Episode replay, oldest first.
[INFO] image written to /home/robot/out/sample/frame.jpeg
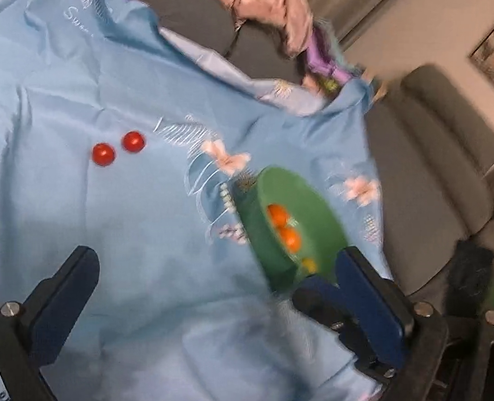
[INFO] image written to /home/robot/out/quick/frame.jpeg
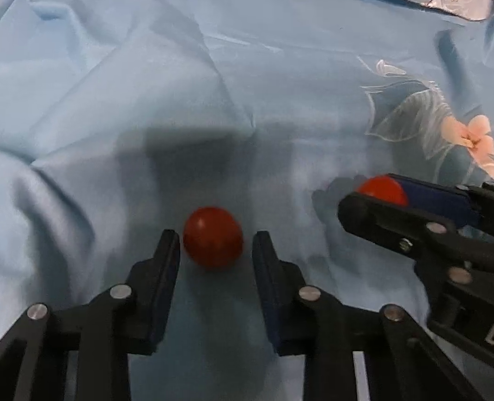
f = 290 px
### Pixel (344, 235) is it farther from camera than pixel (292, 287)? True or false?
True.

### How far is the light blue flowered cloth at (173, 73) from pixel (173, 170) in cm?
Around 5.8 cm.

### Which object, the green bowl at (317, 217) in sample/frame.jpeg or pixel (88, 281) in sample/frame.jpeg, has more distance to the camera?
The green bowl at (317, 217) in sample/frame.jpeg.

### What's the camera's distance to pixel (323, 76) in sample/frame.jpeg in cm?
Around 79.8 cm.

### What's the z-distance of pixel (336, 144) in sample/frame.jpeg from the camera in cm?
Around 87.8 cm.

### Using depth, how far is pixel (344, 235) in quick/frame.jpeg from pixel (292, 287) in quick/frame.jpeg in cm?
Around 7.9 cm.

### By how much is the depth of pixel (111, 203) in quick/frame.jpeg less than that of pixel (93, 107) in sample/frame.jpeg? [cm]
16.9 cm.

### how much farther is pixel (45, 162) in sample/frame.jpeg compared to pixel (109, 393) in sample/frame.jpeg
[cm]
Around 8.4 cm.

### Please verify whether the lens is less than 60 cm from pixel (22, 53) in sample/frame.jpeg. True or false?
True.

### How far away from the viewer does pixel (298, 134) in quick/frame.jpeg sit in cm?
Around 15.0 cm.

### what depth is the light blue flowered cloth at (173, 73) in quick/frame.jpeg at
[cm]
Around 14.4 cm.

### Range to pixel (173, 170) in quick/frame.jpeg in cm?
Around 13.1 cm.

